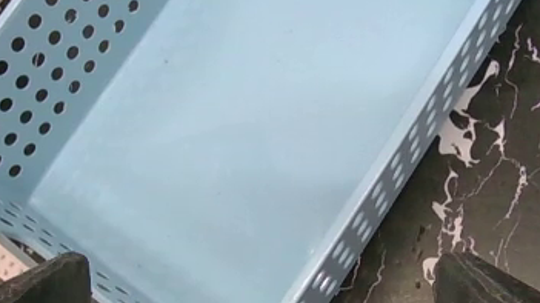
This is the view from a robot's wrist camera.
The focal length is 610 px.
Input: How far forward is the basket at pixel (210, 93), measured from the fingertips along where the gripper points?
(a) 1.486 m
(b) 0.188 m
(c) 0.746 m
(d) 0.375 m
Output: b
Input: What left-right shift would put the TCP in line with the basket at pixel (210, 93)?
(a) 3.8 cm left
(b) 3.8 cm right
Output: a
